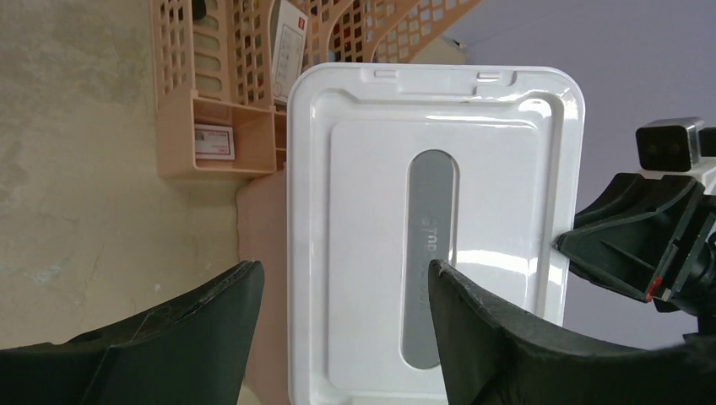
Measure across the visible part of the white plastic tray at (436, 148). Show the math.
Physical span: about 19.1 cm
Opposite edges: (289, 233), (554, 237)
Span in the image = sqrt((554 - 289)^2 + (237 - 233)^2) = 265 px
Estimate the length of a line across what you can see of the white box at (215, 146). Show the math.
Physical span: about 3.7 cm
Opposite edges: (215, 126), (215, 159)
Span in the image = 159 - 126 = 33 px
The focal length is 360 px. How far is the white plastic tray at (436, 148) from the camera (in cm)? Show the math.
Distance = focal length * physical span / span in the image = 360 * 19.1 / 265 = 25.9 cm
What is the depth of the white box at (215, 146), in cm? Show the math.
Distance = focal length * physical span / span in the image = 360 * 3.7 / 33 = 40.4 cm
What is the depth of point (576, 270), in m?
0.29
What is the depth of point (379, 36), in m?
0.47
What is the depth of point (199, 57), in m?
0.40
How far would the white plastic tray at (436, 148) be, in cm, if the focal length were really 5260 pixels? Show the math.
Distance = focal length * physical span / span in the image = 5260 * 19.1 / 265 = 379.1 cm
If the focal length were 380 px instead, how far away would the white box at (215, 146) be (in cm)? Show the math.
Distance = focal length * physical span / span in the image = 380 * 3.7 / 33 = 42.6 cm
